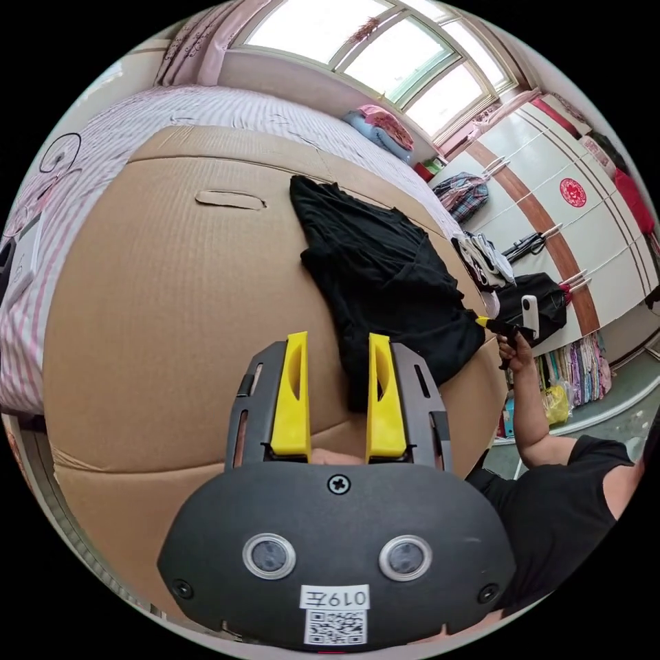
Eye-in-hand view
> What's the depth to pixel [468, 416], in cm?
Along the camera's viewing axis, pixel [468, 416] is 35.7 centimetres out.
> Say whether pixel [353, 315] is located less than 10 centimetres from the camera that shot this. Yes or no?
no
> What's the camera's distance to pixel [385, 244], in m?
In this image, the depth of pixel [385, 244] is roughly 0.391 metres.
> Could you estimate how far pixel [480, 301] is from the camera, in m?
The depth of pixel [480, 301] is 0.701 metres.
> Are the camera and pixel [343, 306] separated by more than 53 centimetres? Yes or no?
no
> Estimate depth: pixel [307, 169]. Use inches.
The distance between the lens and pixel [307, 169] is 15.5 inches.
